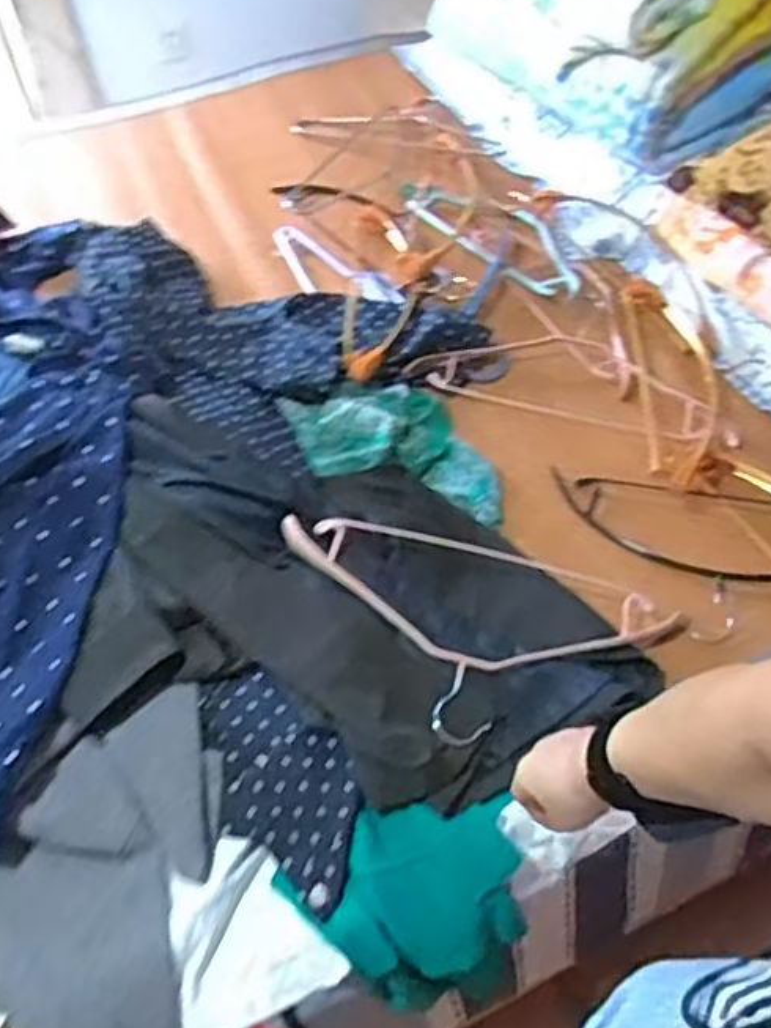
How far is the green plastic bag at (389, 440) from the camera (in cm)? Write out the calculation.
Edges: (278, 405), (499, 473)
True size ≈ 29.3 cm
Size in pixels = sqrt((499 - 278)^2 + (473 - 405)^2) = 231 px
Focal length ≈ 890 px
Distance = focal length * true size / size in pixels = 890 * 29.3 / 231 = 112.9 cm
